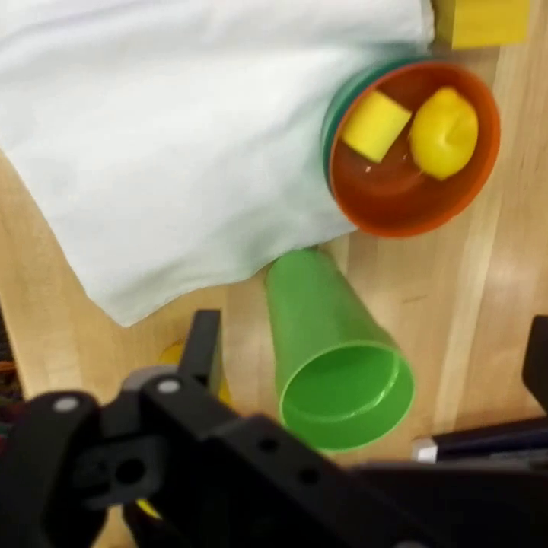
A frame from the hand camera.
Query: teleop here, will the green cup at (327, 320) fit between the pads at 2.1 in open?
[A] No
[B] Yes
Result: A
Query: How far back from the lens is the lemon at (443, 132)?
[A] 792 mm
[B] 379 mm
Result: B
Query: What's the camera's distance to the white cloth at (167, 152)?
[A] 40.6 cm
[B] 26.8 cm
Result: A
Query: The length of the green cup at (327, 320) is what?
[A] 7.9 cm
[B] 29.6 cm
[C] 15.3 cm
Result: C
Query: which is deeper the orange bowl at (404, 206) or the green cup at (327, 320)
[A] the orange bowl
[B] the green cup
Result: A
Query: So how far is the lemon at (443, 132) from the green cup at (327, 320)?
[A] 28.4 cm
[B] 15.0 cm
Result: B
